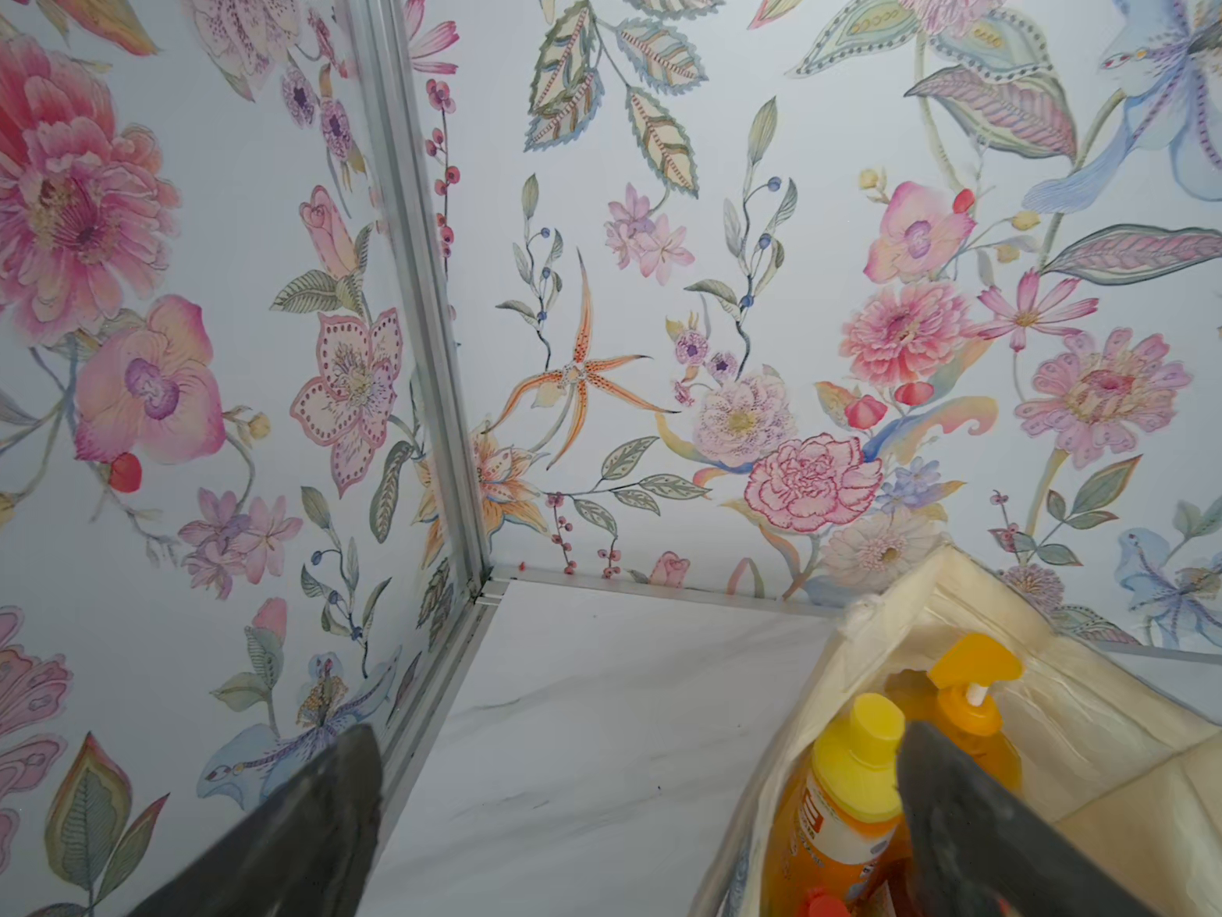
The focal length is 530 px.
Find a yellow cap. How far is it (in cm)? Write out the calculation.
Location: (854, 749)
Edges: (854, 818), (860, 695)
Size in pixels = √((860 - 854)² + (818 - 695)²) = 123 px
Physical size ≈ 6.5 cm
Distance = focal length · physical size / size in pixels = 530 · 6.5 / 123 = 28.0 cm
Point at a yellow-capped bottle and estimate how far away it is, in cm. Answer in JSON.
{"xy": [839, 814], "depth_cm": 30.1}
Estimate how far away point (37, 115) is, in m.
0.251
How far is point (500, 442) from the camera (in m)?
0.660
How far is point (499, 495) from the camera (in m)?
0.699
